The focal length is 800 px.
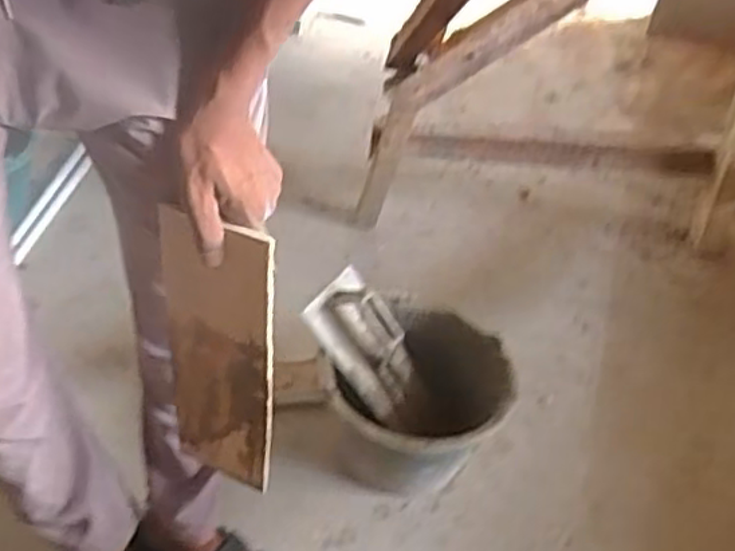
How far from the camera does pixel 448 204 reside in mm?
1617

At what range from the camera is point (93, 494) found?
81.6cm

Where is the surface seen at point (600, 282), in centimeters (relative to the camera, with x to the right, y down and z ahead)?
(39.2, 1.5, 149.5)

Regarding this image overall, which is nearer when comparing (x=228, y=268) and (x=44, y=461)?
(x=228, y=268)

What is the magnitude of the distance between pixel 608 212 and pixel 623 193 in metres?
0.058

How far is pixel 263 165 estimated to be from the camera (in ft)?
2.024

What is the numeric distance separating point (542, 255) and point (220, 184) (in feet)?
3.490

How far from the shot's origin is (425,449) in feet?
3.164

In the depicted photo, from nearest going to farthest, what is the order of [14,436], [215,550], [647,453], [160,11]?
[160,11] < [14,436] < [215,550] < [647,453]

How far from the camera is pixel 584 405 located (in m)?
1.287

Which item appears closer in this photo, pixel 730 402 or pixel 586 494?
pixel 586 494

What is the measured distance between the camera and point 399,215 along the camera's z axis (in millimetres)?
1522

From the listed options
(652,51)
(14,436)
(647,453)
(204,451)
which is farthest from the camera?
(652,51)

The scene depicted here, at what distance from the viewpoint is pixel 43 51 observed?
1.785ft

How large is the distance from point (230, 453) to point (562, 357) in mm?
740

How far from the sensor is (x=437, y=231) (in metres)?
1.563

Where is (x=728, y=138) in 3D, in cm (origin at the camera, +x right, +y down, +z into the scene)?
(53.5, -20.3, 136.2)

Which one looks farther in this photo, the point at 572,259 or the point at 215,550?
the point at 572,259

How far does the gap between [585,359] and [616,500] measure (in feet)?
0.834

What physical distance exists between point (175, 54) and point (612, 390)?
974mm

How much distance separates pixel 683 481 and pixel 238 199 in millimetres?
879

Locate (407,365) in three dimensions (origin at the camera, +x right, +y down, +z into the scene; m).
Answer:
(0.050, 0.124, 1.125)

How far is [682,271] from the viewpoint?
1.522m
